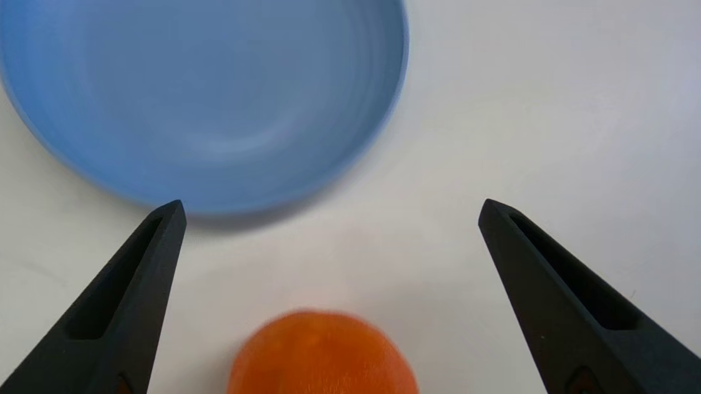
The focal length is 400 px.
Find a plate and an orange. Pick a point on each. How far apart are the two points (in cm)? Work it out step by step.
Plate: pixel (198, 93), depth ≈ 21.2 cm
Orange: pixel (321, 376), depth ≈ 13.3 cm
Difference across the image ≈ 13.6 cm
Depth difference = 21.2 - 13.3 = 7.9 cm
Straight-line distance = √(difference across the image² + depth difference²) = √(13.6² + 7.9²) = 15.7 cm
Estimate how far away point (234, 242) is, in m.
0.206
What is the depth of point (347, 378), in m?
0.134
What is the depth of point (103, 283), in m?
0.086
